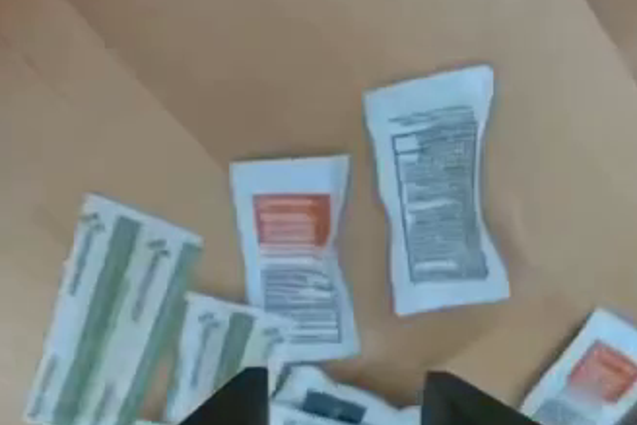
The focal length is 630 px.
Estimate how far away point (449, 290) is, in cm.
17.7
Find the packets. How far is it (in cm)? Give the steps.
Pixel: (296, 249)
Edges: (242, 261), (336, 257)
Span in the image = √((336 − 242)² + (261 − 257)²) = 94 px
Physical span ≈ 2.6 cm
Depth = focal length × physical span / span in the image = 630 × 2.6 / 94 = 17.4 cm
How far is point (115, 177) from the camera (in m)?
0.169
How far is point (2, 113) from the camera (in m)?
0.164
